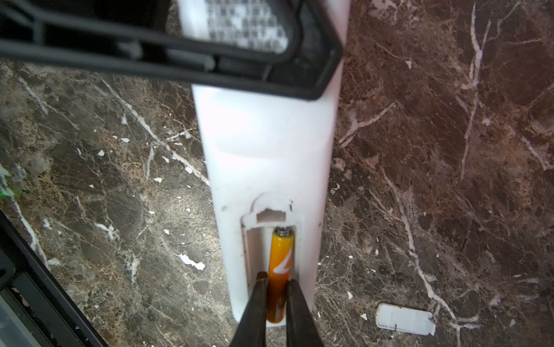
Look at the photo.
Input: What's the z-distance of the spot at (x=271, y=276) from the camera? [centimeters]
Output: 8.7
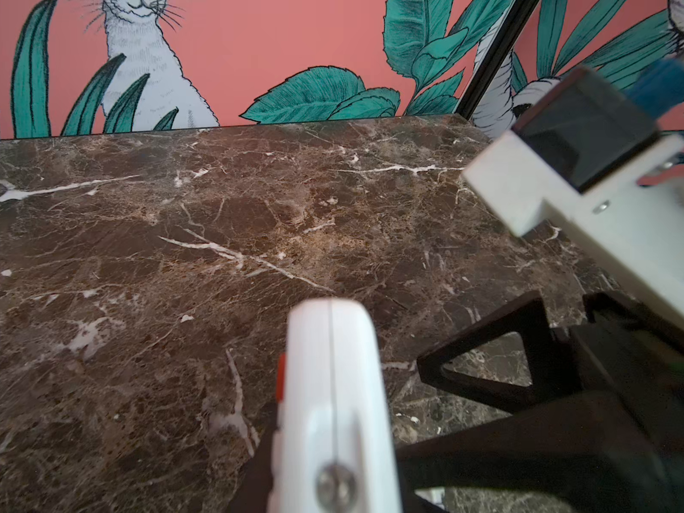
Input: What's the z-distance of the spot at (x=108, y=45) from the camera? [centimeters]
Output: 29.5
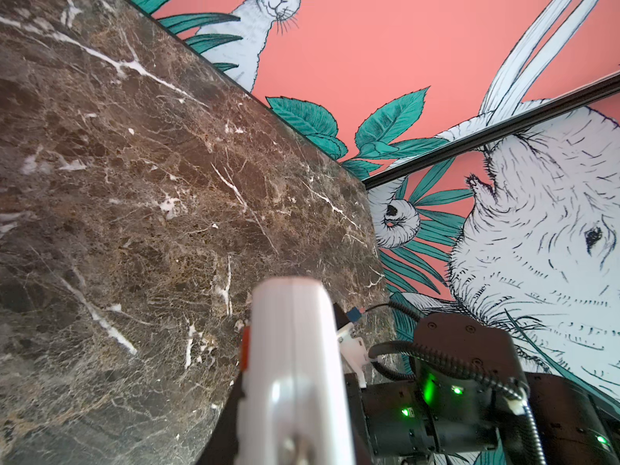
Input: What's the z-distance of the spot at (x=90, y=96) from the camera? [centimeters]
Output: 23.4
